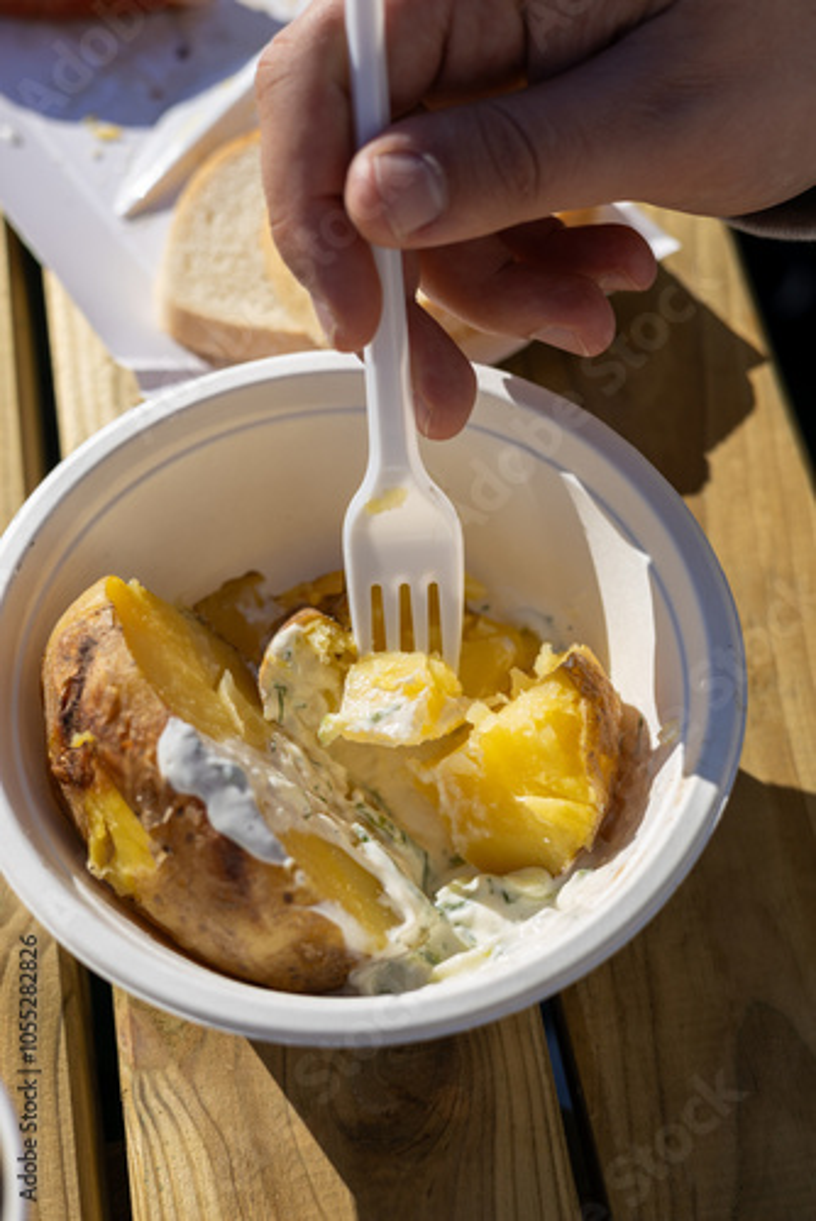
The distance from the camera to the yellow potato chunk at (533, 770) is 360 mm.
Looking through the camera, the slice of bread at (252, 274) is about 503 mm away.
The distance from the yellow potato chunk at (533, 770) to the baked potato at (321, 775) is 44 mm.
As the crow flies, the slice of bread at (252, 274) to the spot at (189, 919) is 224 mm.
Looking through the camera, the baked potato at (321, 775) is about 373 mm away.
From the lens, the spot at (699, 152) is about 377 mm away.
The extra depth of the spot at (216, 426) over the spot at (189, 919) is 54 mm.
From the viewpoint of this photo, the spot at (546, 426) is 382 mm away.
